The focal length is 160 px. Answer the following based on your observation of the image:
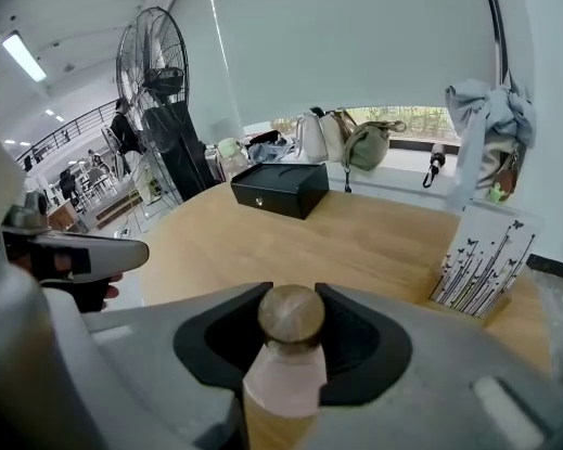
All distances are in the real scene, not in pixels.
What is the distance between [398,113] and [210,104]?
5.492ft

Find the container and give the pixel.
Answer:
[286,369]

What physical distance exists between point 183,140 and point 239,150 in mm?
599

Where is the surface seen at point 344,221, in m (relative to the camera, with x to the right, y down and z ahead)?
(0.128, -0.005, 0.322)

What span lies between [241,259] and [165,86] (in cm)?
96.4

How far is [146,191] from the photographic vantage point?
2232mm

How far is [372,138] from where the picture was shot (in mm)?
549

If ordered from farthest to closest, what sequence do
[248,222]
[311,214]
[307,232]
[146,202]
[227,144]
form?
[146,202]
[227,144]
[248,222]
[311,214]
[307,232]

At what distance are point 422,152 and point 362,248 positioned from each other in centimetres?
80.3

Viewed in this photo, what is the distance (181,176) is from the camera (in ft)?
4.618

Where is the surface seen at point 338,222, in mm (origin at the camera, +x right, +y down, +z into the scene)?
(117, -3, 324)

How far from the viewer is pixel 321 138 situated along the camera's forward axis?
71.0 cm

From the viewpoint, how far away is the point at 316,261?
0.881ft

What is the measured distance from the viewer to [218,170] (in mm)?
1683

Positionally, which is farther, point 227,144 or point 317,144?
point 317,144

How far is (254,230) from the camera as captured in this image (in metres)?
0.378

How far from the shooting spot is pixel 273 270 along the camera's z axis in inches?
10.95

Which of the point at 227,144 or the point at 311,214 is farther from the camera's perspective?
the point at 227,144

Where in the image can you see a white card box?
(484, 260)
